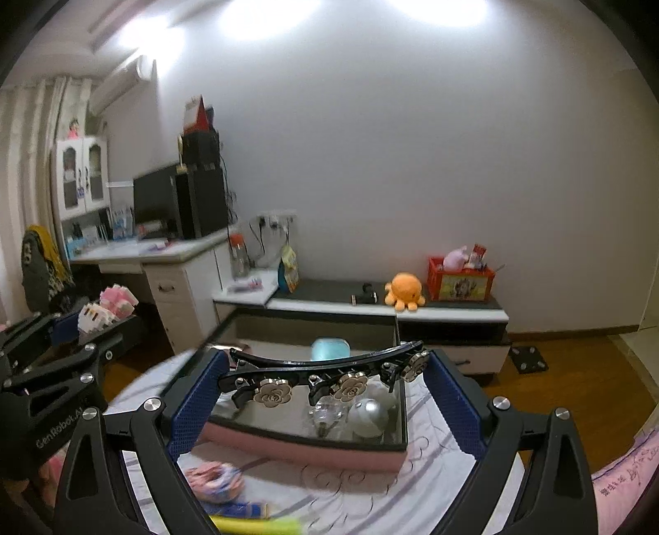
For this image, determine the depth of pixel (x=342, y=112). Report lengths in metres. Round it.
Approximately 1.09 metres.
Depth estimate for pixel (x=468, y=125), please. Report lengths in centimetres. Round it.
Around 97 centimetres.
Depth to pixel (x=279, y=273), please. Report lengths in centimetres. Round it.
Approximately 129 centimetres.
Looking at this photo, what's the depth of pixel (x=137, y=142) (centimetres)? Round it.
Roughly 135 centimetres.
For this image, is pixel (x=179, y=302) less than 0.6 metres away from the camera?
No.
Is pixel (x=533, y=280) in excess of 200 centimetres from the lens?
No.
